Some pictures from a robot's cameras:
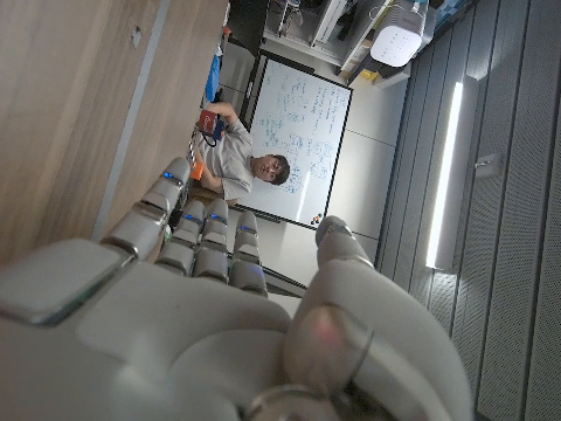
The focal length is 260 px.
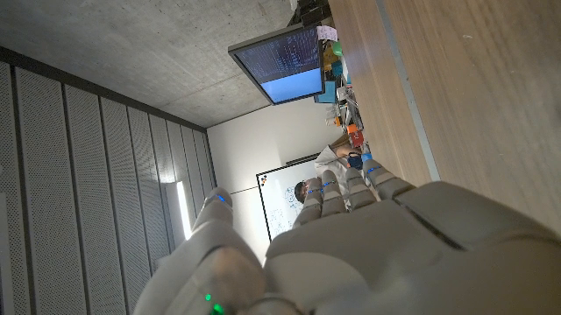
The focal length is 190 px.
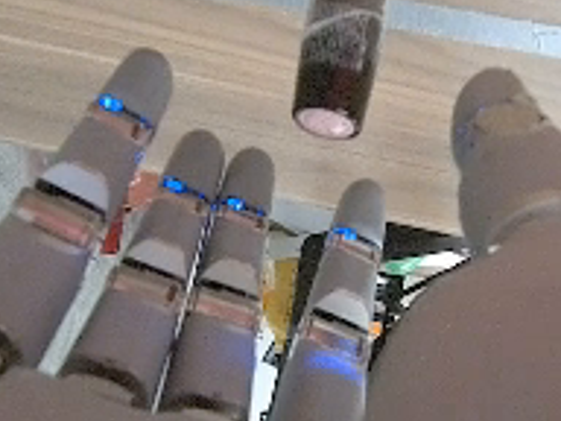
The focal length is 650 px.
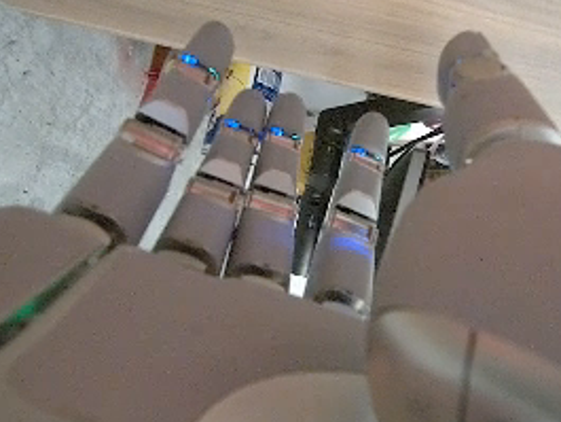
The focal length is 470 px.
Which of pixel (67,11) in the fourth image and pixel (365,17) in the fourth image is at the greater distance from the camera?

pixel (67,11) in the fourth image

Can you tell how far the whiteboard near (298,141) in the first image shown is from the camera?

6.9 feet

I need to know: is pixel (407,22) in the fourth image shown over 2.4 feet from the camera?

no

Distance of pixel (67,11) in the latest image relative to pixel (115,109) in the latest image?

1.1 feet

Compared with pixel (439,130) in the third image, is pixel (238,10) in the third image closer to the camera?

yes

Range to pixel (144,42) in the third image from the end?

3.9 feet

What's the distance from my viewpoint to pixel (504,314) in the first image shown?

4.5 feet

